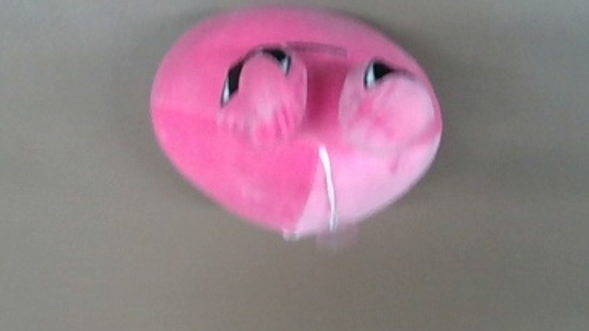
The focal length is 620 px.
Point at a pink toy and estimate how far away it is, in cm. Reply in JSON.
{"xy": [290, 112], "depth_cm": 29.4}
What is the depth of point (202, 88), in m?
0.360
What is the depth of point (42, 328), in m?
0.531
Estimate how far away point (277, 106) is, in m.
0.287
